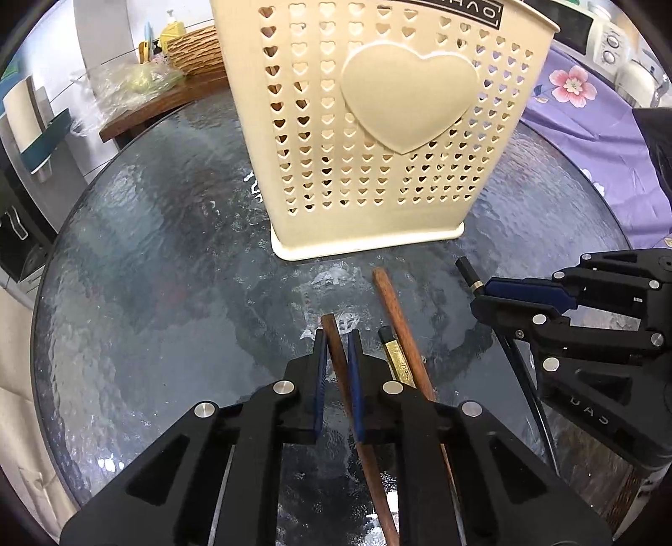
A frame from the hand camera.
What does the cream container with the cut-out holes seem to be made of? Plastic
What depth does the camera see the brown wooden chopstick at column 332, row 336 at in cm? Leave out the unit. 12.8
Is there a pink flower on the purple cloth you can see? Yes, there is a pink flower on the purple cloth.
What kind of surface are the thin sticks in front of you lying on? A round, dark, glossy tabletop
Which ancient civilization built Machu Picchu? The Inca
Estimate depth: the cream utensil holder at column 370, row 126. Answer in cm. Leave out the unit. 8.8
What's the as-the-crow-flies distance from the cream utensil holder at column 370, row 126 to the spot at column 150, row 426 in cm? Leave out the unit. 18.5
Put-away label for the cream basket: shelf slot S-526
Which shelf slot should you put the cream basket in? The cream basket should go in shelf slot S-526.
